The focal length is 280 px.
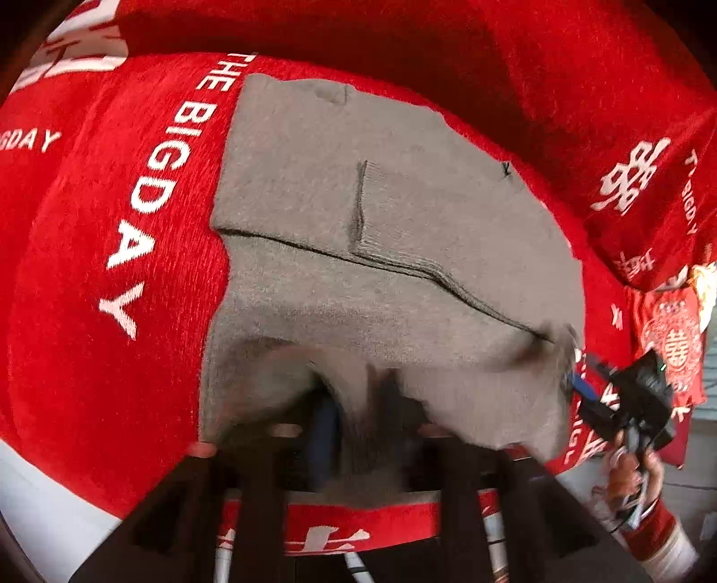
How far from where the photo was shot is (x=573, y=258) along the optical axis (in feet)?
1.039

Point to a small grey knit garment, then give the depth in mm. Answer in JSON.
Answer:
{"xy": [381, 215], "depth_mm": 168}

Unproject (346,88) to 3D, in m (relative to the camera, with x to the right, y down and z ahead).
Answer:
(-0.012, -0.181, 0.181)

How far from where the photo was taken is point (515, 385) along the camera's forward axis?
19.3 cm

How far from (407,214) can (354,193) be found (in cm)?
3.9

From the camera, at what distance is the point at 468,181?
0.223 metres

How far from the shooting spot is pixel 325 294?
0.148 meters

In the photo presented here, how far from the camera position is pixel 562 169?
0.936ft

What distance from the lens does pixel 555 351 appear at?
0.784 ft

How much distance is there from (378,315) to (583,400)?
0.283 metres

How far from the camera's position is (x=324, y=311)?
0.146 m

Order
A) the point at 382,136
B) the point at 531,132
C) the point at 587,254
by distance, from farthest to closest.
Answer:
the point at 587,254 > the point at 531,132 > the point at 382,136

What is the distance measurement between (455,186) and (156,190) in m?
0.224

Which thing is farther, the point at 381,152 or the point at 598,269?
the point at 598,269

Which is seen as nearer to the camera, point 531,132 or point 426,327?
point 426,327

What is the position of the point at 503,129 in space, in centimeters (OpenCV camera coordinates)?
(17.6, -21.9, 26.3)

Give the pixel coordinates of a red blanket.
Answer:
[112,224]

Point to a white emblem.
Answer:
[672, 341]

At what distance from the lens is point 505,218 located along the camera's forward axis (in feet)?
0.781

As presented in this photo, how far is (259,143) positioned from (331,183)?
2.12 inches
